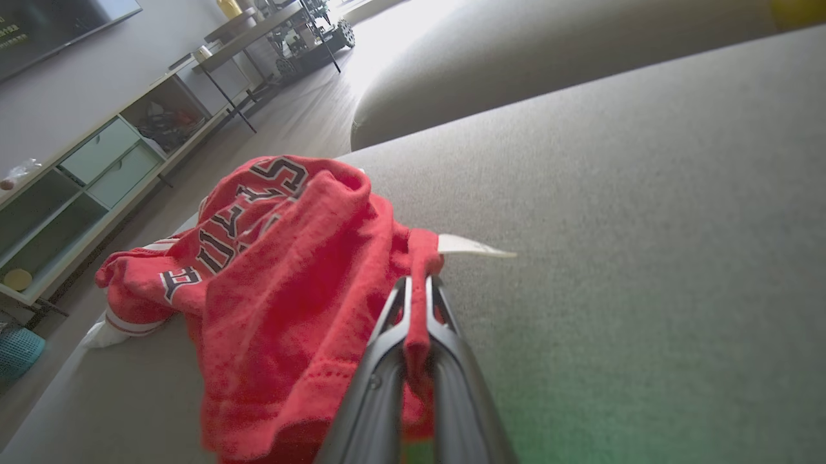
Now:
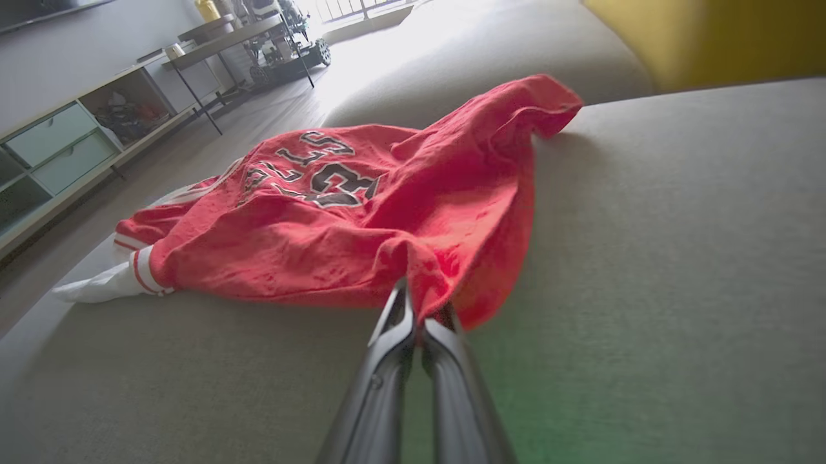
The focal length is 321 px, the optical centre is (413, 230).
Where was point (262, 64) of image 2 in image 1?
[287, 55]
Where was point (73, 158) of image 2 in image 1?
[122, 171]
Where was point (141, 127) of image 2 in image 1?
[180, 134]
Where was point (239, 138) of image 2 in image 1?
[272, 134]
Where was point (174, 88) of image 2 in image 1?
[206, 91]
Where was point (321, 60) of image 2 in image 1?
[345, 43]
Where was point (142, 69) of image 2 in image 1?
[174, 76]
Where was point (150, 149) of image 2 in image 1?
[192, 154]
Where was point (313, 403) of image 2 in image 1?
out of view
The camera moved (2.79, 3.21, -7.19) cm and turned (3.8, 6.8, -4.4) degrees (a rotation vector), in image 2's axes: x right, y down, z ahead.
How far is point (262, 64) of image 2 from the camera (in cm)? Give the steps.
Same point in image 1: (287, 55)
Lens distortion: small
Corrected for the turn = (287, 55) rotated by (-3.8, -6.8, 4.4) degrees = (260, 63)
Disparity in x = 260 - 262 = -2 px, too small to triangulate
Depth ≈ 246.5 cm
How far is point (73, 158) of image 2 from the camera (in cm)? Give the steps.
Same point in image 1: (122, 171)
Lens distortion: too large to triangulate
Depth ≈ 153.9 cm
